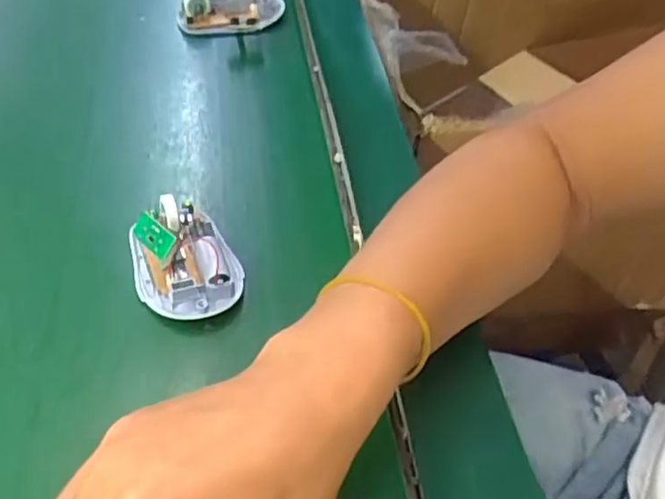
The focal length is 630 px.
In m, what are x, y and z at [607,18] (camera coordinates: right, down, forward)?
(0.321, -0.277, 0.924)

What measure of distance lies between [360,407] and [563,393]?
0.28 metres

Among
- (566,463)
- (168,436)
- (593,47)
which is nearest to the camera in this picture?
(168,436)

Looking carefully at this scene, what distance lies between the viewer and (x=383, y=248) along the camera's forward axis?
316 millimetres

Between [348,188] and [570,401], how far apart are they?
204mm

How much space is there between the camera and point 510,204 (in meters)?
0.33

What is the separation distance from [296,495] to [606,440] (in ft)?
1.00

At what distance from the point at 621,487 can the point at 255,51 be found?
433mm

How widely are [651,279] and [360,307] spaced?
0.51 meters

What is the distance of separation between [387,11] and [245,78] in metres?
0.21

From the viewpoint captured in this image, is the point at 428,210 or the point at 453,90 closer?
the point at 428,210

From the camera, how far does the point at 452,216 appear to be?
1.061 feet

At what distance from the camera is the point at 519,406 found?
44.9cm

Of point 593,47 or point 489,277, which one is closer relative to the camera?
point 489,277

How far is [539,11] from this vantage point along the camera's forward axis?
990 millimetres

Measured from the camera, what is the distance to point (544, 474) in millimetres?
434

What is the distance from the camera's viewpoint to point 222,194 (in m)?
0.43

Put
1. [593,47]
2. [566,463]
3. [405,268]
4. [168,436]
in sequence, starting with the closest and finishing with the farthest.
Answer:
[168,436] → [405,268] → [566,463] → [593,47]

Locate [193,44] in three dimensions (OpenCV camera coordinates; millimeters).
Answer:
(-128, -180, 571)

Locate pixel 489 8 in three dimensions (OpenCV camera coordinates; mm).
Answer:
(189, -309, 945)

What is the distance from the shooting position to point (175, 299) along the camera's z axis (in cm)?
33.9

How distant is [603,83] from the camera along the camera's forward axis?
1.152ft

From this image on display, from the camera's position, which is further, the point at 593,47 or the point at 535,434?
the point at 593,47
